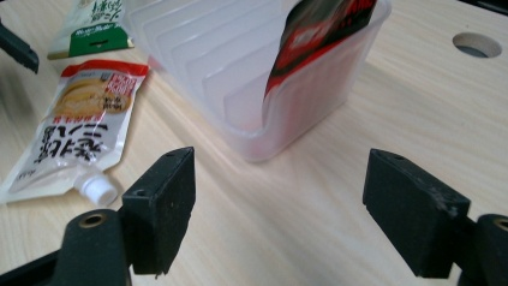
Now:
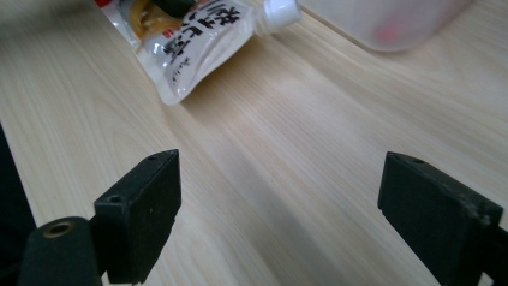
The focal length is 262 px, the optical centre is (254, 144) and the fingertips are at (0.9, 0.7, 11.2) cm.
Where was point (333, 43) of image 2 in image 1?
[217, 146]
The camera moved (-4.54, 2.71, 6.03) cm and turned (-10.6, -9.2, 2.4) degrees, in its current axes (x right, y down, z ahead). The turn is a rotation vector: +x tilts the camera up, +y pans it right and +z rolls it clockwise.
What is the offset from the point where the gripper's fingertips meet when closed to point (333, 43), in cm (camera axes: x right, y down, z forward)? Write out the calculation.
In image 1: (217, 146)
Lens distortion: small
Without the rotation = (217, 146) rotated by (10.6, 9.2, -2.4) degrees = (258, 98)
Disparity in x = 258 - 333 = -75 px
Pixels from centre = 258 - 254 = 4 px
Depth = (focal length * move right - pixels from centre * move ahead) / disparity = (262 * (-4.54) - 4 * 6.03) / (-75) = (-1189.48 - 24.12) / (-75) = -1213.6 / (-75) = 16.2 cm
Right of the camera = (x - centre x) * depth / focal length = (333 - 254) * 16.2 / 262 = 4.9 cm
Down from the camera = (y - centre y) * depth / focal length = (43 - 144) * 16.2 / 262 = -6.2 cm
From the fingertips = (right, down, depth) - fingertips = (4.9, -6.2, 16.2) - (0.9, 0.7, 11.2) = (4.0, -6.9, 5.0) cm
Between the fingers? no
